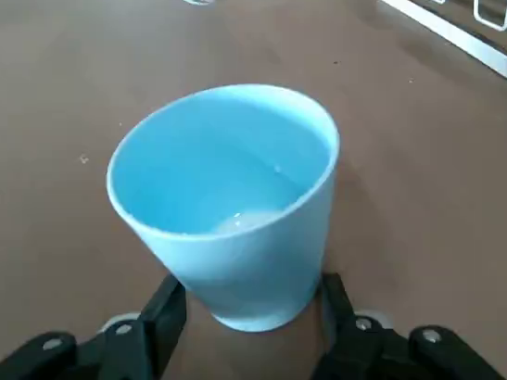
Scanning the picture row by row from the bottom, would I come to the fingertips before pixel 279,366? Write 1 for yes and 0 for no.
0
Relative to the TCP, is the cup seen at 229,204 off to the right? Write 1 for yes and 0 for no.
0
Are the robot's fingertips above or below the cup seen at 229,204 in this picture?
below
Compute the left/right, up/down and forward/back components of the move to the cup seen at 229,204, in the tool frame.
14 mm to the left, 30 mm up and 23 mm forward
